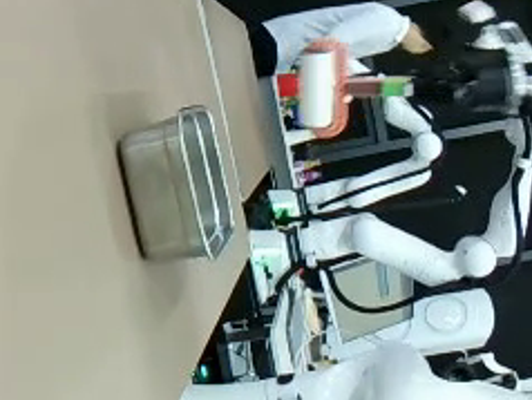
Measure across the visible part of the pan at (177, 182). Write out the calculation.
Physical size ≈ 11.0 cm
Edge pixels: (159, 121), (196, 257)
Size in the image = √((196 − 159)² + (257 − 121)²) = 141 px
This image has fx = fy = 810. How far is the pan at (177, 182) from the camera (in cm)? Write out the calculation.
Distance = focal length × physical size / size in the image = 810 × 11.0 / 141 = 63.2 cm
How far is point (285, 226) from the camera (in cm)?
238.8
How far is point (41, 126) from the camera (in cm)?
50.3
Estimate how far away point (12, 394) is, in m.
0.39
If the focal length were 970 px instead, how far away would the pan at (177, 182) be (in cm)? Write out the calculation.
Distance = focal length × physical size / size in the image = 970 × 11.0 / 141 = 75.7 cm
